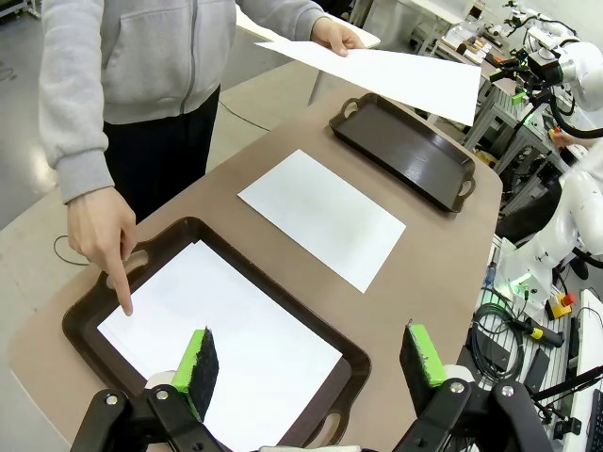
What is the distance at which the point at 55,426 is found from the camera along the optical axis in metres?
0.321

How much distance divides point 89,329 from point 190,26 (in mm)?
526

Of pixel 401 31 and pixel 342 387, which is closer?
pixel 342 387

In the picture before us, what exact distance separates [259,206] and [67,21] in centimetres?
46.0

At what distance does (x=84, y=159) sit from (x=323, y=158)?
53.2 cm

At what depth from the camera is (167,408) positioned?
82 mm

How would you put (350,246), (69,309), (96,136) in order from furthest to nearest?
(350,246) → (69,309) → (96,136)

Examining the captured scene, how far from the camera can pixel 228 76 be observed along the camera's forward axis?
2.448m

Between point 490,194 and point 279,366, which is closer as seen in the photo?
point 279,366

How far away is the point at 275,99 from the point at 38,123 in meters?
1.746

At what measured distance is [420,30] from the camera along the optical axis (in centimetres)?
426.8

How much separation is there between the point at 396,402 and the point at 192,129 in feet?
2.345

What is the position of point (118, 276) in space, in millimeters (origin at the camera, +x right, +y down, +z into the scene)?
(-211, 59, 355)

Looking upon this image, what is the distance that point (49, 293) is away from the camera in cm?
119.2

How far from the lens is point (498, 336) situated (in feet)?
2.544

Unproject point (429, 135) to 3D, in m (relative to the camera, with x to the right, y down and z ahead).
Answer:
(0.386, -0.270, 0.938)

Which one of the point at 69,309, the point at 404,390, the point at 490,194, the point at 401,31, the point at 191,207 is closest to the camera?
the point at 69,309

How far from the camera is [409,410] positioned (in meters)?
0.476

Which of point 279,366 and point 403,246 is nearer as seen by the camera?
point 279,366

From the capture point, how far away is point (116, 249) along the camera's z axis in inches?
13.77

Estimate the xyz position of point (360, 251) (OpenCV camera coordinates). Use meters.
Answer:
(0.116, 0.049, 0.636)

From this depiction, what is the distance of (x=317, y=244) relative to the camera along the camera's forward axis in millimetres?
620

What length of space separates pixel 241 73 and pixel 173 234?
2357 millimetres
